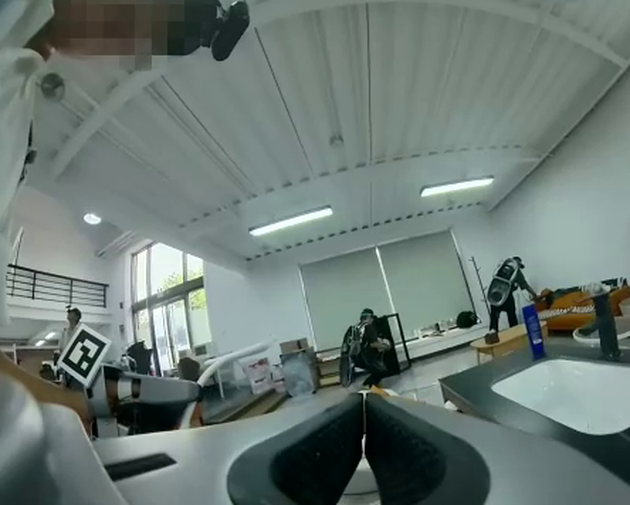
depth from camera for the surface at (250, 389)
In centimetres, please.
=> 365.6
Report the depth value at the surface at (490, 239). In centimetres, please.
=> 381.5
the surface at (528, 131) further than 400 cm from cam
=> no
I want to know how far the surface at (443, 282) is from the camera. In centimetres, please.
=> 398.4
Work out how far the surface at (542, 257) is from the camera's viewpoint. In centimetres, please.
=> 248.4
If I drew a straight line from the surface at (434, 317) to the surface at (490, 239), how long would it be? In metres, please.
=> 2.239
